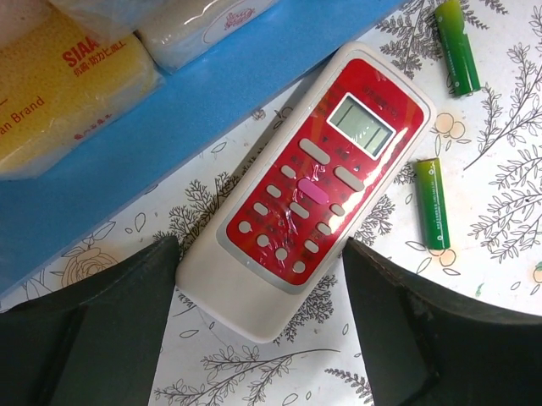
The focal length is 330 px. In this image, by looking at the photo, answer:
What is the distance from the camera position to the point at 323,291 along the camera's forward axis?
0.523ft

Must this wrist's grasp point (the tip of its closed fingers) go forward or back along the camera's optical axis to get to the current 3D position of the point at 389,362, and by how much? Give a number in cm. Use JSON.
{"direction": "back", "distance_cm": 5.0}

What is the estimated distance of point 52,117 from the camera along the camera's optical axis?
4.29 inches

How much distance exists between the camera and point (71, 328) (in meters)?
0.070

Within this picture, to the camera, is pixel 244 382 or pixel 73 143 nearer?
pixel 73 143

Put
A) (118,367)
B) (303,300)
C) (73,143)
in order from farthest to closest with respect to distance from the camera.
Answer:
(303,300) → (73,143) → (118,367)

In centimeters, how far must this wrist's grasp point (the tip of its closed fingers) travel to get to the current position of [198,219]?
3.1

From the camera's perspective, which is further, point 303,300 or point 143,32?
point 303,300

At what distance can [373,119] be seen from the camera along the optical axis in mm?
141

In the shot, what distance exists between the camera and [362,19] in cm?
14.4

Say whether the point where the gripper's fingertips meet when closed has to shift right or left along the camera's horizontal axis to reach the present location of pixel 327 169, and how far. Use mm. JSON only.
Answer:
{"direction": "right", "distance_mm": 28}

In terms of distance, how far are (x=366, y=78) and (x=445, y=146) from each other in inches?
2.22

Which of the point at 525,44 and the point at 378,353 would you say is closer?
the point at 378,353

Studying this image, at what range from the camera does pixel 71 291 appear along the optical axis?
86 mm

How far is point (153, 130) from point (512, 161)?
17.3 cm

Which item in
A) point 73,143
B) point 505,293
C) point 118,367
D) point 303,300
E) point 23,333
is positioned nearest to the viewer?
point 23,333

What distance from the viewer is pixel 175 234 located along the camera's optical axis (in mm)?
152

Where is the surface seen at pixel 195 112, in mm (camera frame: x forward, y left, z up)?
(140, 29, 40)

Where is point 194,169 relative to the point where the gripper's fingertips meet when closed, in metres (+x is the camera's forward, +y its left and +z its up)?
(0.002, 0.031, 0.035)

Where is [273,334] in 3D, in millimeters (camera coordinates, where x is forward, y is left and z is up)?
(144, -4, -56)

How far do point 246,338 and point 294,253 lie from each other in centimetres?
5.1

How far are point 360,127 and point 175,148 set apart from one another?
0.079m

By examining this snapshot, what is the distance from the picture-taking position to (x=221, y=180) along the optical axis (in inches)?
6.02

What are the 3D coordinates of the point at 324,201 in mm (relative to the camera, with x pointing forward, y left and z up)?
(139, -25, 2)

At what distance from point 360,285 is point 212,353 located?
7.8cm

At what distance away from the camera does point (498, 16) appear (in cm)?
16.0

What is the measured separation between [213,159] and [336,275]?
0.080 m
